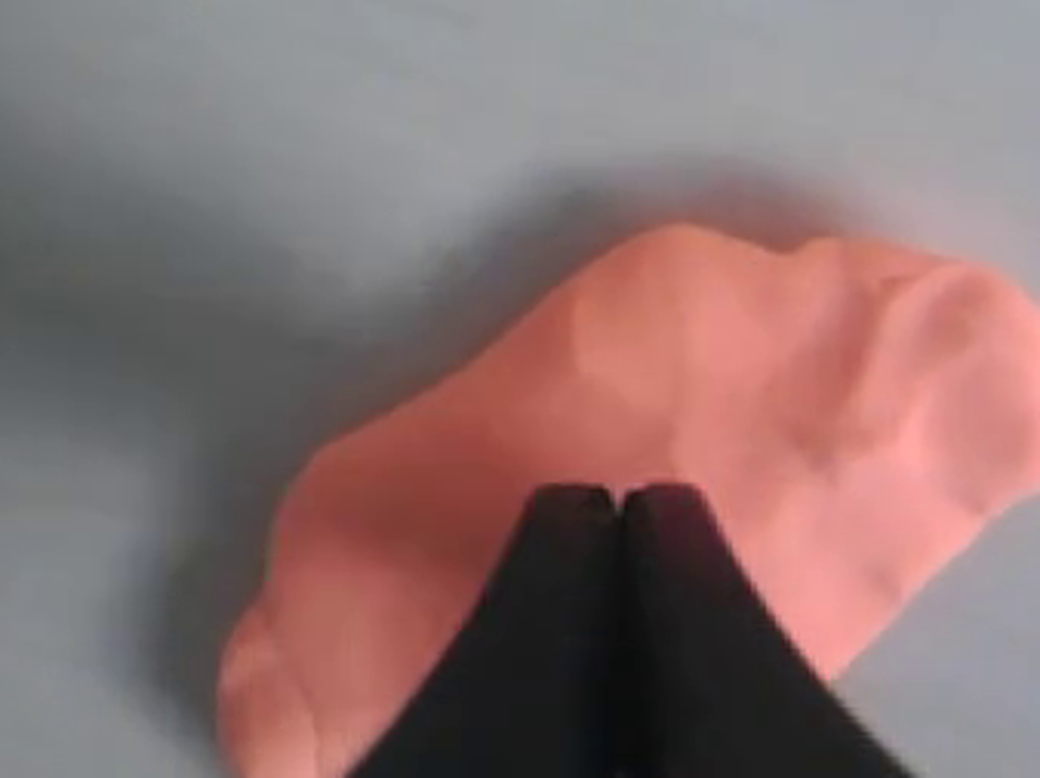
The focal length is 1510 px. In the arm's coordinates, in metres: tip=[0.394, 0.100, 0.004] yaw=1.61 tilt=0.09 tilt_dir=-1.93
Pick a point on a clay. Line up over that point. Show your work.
Clay: at (844, 389)
Spot straight below the gripper: (639, 458)
Error right in the picture: about 0.017 m
Error up in the picture: about 0.012 m
Picture right, in the arm's axes = (cos(yaw), sin(yaw)) = (cos(1.61), sin(1.61)) = (-0.039, 0.999)
Picture up, in the arm's axes = (-sin(yaw), cos(yaw)) = (-0.999, -0.039)
Move = error right * picture right + error up * picture up = 0.017 * (-0.039, 0.999) + 0.012 * (-0.999, -0.039) = (-0.013, 0.017) m
New position = tip + move = (0.394, 0.100) + (-0.013, 0.017) = (0.381, 0.117) m
Distance to move = sqrt((-0.013)^2 + 0.017^2) = 0.021 m
Lined up to begin with (within 0.02 m)? 0.021 >= 0.02, so no
